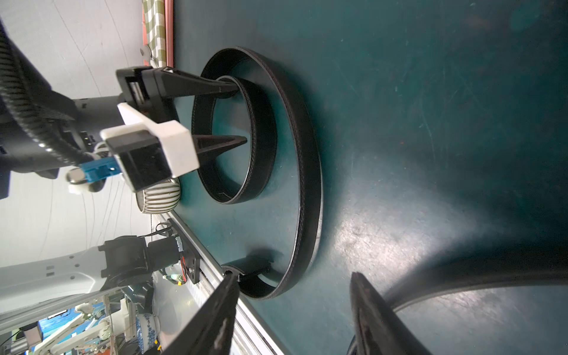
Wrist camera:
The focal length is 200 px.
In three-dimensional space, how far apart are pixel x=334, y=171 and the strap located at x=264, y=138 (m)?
0.088
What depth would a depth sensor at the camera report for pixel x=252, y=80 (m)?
0.262
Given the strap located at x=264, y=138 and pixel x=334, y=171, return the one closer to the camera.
pixel x=334, y=171
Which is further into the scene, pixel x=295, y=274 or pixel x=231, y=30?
pixel x=231, y=30
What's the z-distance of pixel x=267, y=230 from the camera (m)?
0.264
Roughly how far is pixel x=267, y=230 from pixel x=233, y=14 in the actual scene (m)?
0.293
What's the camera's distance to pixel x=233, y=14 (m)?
0.291
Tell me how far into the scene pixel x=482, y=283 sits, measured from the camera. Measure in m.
0.113
